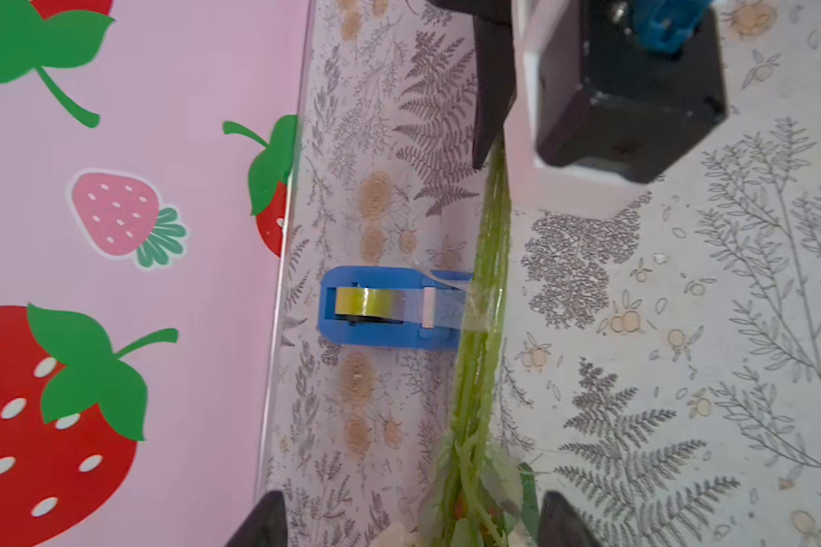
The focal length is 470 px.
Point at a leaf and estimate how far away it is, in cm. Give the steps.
Position in the image: (71, 36)
Opposite edges: (74, 10), (74, 67)
Size in the image = 67 - 10 = 57 px
True size ≈ 4.1 cm
Depth = focal length * true size / size in the image = 470 * 4.1 / 57 = 33.8 cm
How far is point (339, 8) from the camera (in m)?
0.479
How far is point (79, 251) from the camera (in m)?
0.348
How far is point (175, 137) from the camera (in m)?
0.409
